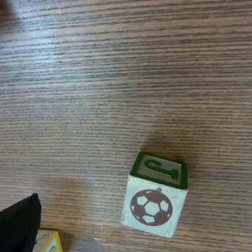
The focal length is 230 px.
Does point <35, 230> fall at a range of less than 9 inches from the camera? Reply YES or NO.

YES

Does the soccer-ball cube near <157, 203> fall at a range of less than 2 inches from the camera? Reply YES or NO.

NO

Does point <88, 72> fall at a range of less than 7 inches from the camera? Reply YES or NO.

YES

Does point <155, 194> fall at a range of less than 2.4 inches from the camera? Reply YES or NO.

NO

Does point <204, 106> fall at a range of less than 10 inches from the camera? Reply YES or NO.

YES

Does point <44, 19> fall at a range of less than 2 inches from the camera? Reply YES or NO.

NO

